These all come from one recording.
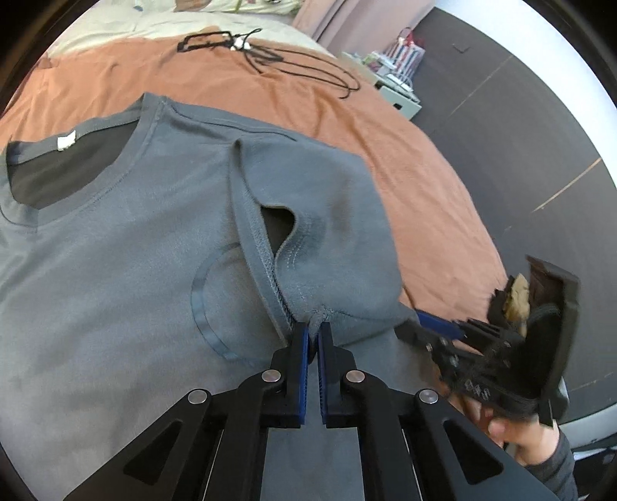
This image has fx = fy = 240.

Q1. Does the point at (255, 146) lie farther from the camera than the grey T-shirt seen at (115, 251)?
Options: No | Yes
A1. Yes

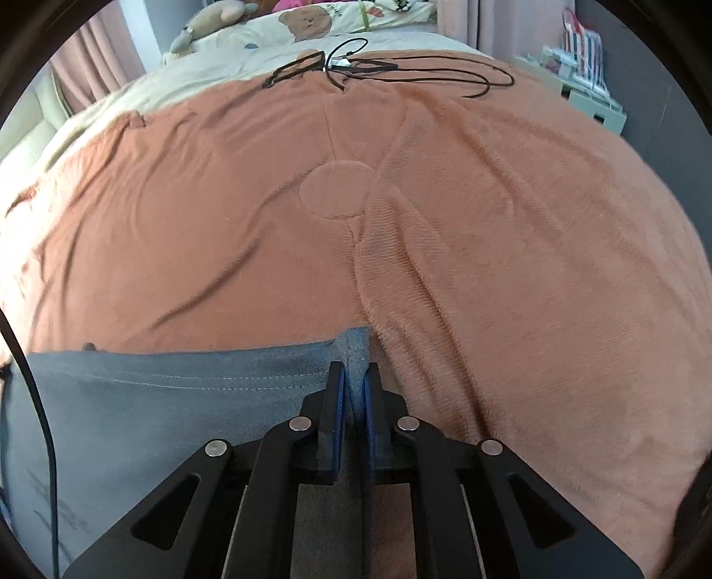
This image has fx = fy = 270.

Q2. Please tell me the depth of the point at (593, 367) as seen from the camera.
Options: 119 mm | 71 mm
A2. 119 mm

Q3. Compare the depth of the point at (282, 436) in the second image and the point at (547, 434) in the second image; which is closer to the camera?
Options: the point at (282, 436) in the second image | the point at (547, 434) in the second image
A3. the point at (282, 436) in the second image

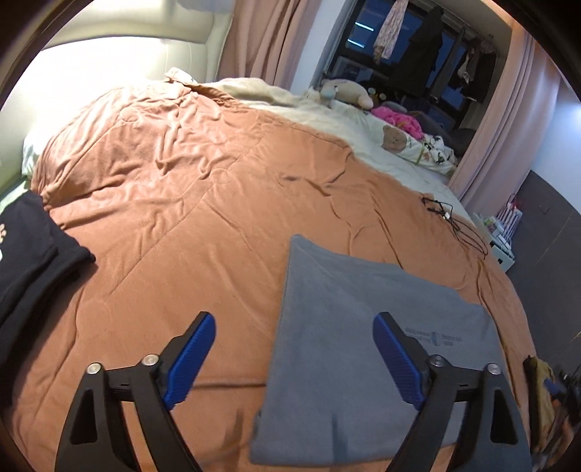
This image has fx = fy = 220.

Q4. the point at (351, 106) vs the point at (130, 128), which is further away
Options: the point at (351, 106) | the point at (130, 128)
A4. the point at (351, 106)

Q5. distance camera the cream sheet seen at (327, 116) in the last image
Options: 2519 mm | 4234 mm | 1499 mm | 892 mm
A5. 892 mm

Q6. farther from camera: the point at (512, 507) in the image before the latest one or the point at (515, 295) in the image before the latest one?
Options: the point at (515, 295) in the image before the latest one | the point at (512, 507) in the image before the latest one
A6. the point at (515, 295) in the image before the latest one

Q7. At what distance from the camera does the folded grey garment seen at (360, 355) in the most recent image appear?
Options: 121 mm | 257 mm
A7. 257 mm

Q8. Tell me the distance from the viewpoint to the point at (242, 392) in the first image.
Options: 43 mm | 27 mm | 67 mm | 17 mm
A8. 67 mm

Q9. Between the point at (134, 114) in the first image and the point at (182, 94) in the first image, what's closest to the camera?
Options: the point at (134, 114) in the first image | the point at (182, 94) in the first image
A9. the point at (134, 114) in the first image

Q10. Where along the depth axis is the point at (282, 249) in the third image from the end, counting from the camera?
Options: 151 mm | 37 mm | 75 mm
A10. 151 mm

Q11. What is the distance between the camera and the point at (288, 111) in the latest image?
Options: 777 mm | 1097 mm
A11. 777 mm

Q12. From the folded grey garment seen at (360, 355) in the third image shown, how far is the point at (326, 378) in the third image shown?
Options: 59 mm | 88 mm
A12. 59 mm

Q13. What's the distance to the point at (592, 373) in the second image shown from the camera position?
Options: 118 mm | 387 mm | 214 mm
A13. 118 mm

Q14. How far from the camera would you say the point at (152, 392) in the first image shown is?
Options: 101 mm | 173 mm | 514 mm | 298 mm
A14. 101 mm

